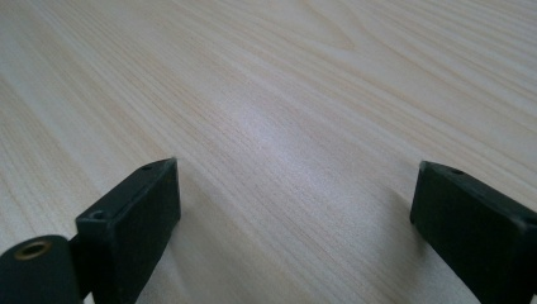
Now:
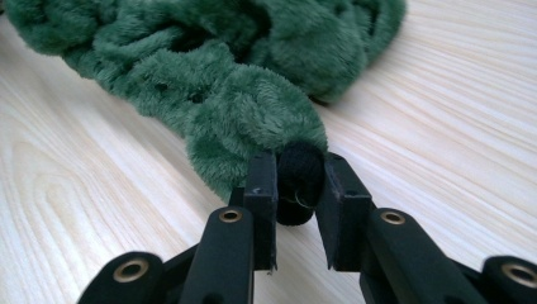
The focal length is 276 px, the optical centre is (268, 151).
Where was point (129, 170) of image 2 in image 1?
[59, 129]
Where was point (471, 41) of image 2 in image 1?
out of view
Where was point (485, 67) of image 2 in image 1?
[518, 19]
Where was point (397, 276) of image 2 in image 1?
on the gripper
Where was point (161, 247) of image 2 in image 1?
hidden
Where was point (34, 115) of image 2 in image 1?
out of view
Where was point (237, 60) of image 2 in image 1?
out of view
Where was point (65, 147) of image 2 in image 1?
out of view
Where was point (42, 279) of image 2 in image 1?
out of view
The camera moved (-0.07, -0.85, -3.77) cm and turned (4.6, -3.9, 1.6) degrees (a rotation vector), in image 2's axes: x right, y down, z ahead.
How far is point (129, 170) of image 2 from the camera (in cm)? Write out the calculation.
Same point in image 1: (59, 129)
Lens distortion: small
Without the rotation = (59, 129) rotated by (-4.6, 3.9, -1.6) degrees = (87, 157)
Shift in x = 87 - 129 = -42 px
Pixels from centre = 87 - 268 = -181 px
Depth = (focal length × move right - pixels from centre × move ahead) / shift = (276 × (-0.07) - (-181) × (-3.77)) / (-42) = (-19.32 - 682.37) / (-42) = -701.69 / (-42) = 16.7 cm
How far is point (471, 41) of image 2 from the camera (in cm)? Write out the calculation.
Same point in image 1: out of view, so can't triangulate
Depth by eye ≈ 20.4 cm
